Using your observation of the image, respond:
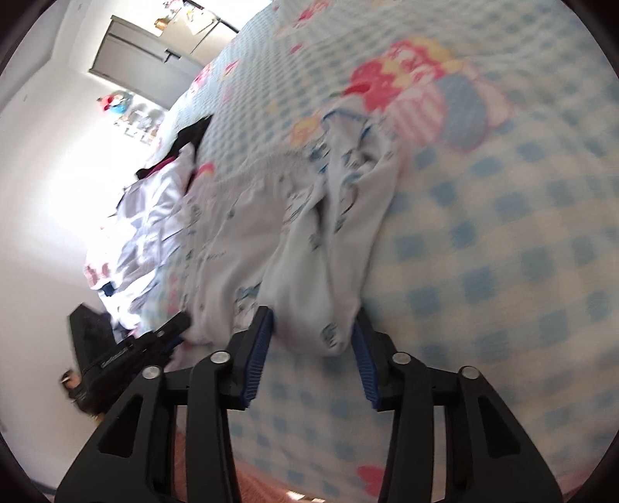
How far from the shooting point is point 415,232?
0.392 ft

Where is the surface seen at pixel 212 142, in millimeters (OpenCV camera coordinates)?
(-173, -202, 377)

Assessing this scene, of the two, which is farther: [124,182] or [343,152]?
[124,182]

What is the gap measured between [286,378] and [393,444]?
11.2 cm

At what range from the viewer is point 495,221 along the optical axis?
0.090 metres

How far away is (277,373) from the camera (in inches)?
5.86

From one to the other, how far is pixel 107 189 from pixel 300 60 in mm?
2489

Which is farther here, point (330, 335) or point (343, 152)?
point (343, 152)

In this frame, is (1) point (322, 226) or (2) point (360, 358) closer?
(2) point (360, 358)

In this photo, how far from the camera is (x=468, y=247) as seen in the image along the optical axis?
9.8 cm

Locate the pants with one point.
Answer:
(279, 248)

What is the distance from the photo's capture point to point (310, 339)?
4.19 inches

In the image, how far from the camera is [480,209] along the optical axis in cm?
9.8

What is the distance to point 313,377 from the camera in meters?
0.131

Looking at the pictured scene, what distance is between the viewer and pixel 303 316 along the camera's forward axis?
10.9 centimetres

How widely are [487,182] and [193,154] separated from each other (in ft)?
1.568

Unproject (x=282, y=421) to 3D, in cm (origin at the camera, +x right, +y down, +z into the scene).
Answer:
(-1.7, 11.5, 13.3)

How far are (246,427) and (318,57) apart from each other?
453 millimetres

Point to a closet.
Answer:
(143, 50)
